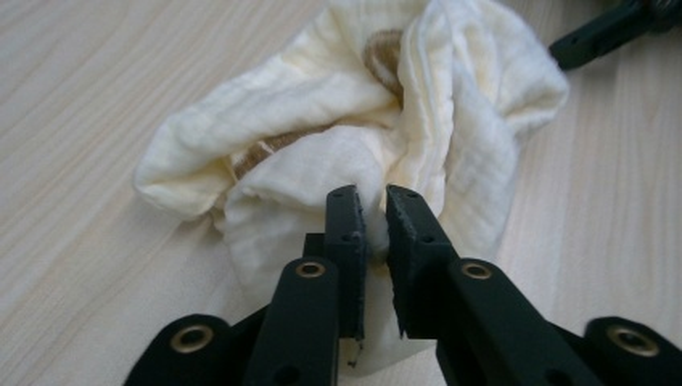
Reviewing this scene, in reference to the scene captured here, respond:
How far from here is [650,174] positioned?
0.176m

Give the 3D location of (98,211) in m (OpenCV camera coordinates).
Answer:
(-0.100, 0.007, 0.143)

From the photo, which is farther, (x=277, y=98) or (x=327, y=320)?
(x=277, y=98)

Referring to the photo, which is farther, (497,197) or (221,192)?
(221,192)

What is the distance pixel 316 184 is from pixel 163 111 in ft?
0.386

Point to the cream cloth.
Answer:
[346,137]

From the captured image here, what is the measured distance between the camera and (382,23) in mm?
121

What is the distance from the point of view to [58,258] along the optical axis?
0.133 metres

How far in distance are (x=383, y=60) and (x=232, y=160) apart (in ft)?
0.201

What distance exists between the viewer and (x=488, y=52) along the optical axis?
0.120 metres

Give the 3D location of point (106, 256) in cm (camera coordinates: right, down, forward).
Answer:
(-9.1, 2.5, 13.5)

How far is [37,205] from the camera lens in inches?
5.58

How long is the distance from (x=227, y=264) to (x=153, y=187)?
1.70 inches

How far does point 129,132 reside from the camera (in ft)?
0.528

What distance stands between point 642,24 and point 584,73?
38 millimetres

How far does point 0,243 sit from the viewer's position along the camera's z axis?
13.3cm

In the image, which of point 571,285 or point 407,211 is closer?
point 407,211

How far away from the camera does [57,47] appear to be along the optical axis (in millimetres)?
181
